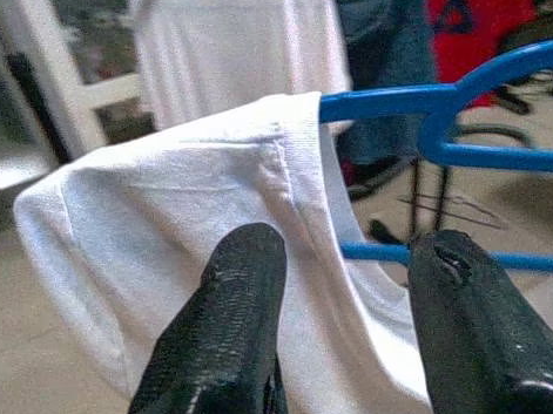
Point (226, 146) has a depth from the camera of 18 cm.
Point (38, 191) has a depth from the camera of 20 cm.
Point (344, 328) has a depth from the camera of 19 cm.
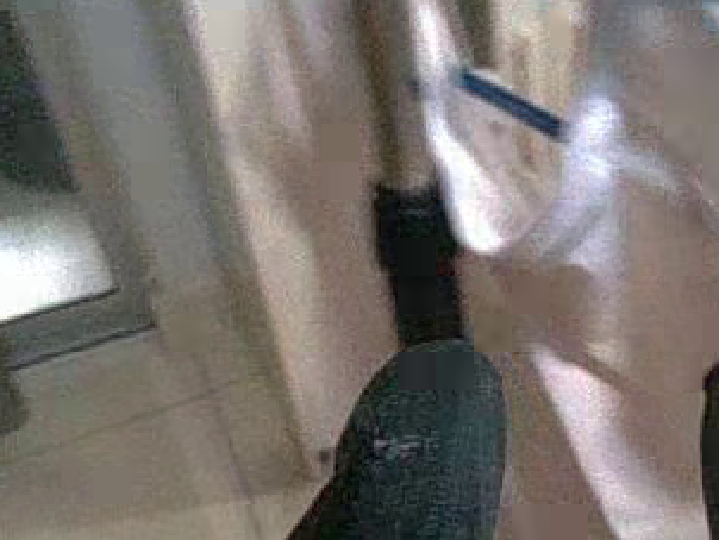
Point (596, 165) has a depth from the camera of 27 cm.
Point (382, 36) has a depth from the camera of 31 cm.
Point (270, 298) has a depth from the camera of 104 cm.
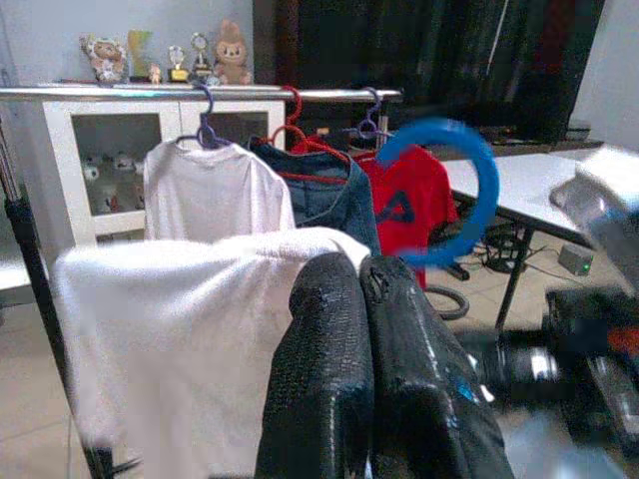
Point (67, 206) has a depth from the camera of 115 cm.
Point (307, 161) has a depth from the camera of 81 cm.
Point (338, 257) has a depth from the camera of 9 cm.
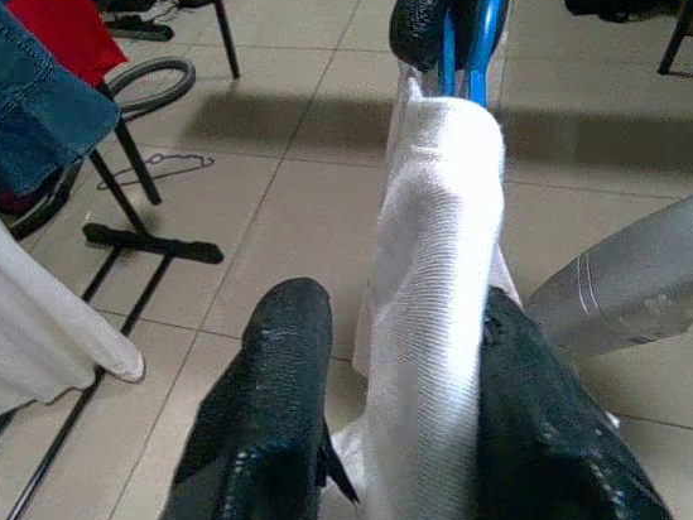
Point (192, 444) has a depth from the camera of 6 cm.
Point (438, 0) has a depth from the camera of 14 cm.
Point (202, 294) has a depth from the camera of 113 cm.
